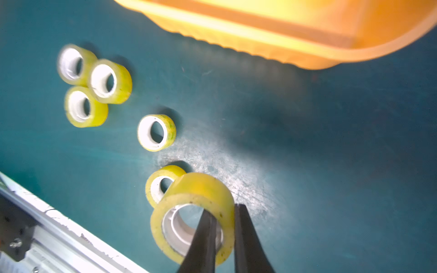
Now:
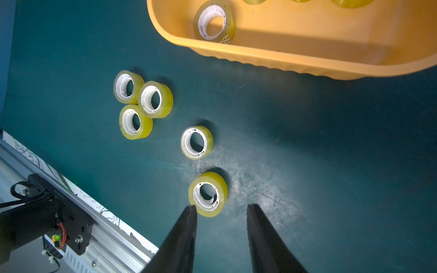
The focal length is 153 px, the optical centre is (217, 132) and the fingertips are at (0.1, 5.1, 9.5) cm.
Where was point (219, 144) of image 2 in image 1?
[182, 135]
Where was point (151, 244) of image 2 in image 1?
[107, 245]
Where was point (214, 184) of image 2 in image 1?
[174, 178]
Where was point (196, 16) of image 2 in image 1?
out of view
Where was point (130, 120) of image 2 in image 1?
[80, 104]
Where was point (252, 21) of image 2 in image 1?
out of view
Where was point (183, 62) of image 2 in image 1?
[144, 39]
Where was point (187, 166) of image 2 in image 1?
[146, 158]
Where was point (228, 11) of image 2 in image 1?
out of view
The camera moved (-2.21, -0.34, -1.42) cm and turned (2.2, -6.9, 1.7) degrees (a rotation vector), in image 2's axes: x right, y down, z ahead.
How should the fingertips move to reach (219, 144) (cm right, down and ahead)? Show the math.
Same point in image 1: (182, 135)
Lens distortion: small
Without the rotation = (182, 135) rotated by (-2.2, 6.9, -1.7) degrees = (201, 142)
Disparity in x = 201 − 219 = -18 px
Pixels from centre = 201 − 217 = -16 px
Depth = (focal length × move right − pixels from centre × move ahead) ÷ disparity = (153 × (-2.21) − (-16) × (-1.42)) ÷ (-18) = (-338.13 − 22.72) ÷ (-18) = -360.85 ÷ (-18) = 20.0 cm
Right of the camera ≈ 0.3 cm
Down from the camera ≈ 1.4 cm
Offset = (right, down, depth) − fingertips = (0.3, 1.4, 20.0) − (0.1, 5.1, 9.5) = (0.2, -3.7, 10.5) cm
Between the fingers? no
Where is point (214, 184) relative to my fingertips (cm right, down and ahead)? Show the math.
Same point in image 1: (174, 178)
Lens distortion: small
Without the rotation = (174, 178) rotated by (-2.2, 6.9, -1.7) degrees = (194, 184)
Disparity in x = 194 − 214 = -20 px
Pixels from centre = 194 − 217 = -23 px
Depth = (focal length × move right − pixels from centre × move ahead) ÷ disparity = (153 × (-2.21) − (-23) × (-1.42)) ÷ (-20) = (-338.13 − 32.66) ÷ (-20) = -370.79 ÷ (-20) = 18.5 cm
Right of the camera ≈ -0.3 cm
Down from the camera ≈ 5.8 cm
Offset = (right, down, depth) − fingertips = (-0.3, 5.8, 18.5) − (0.1, 5.1, 9.5) = (-0.4, 0.7, 9.0) cm
Between the fingers? no
